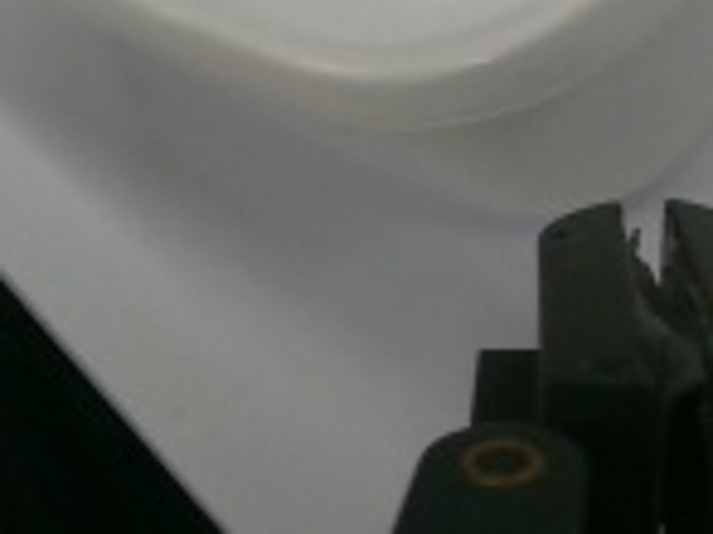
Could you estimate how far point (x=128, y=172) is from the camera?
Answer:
18.6 centimetres
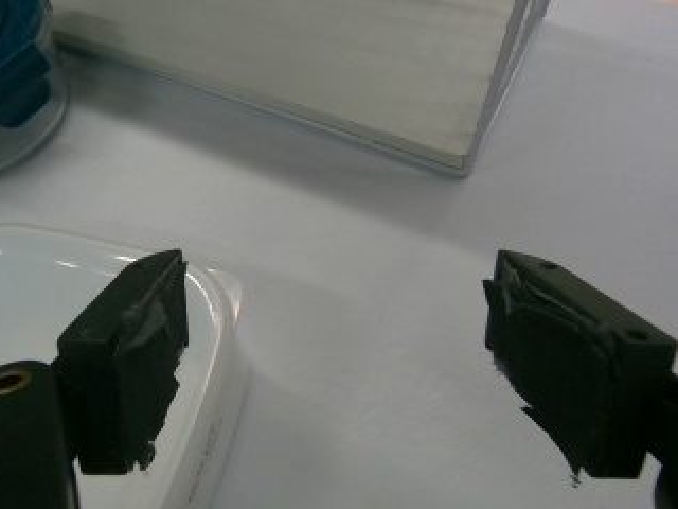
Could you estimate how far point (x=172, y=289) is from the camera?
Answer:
8.8 centimetres
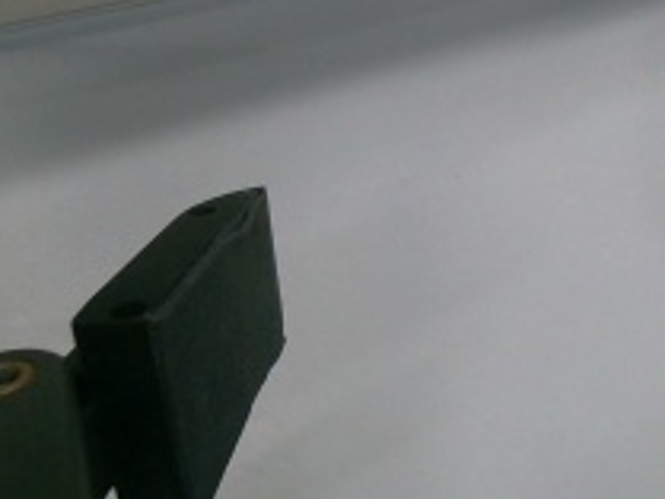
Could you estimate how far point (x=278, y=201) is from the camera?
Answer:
19.7 centimetres
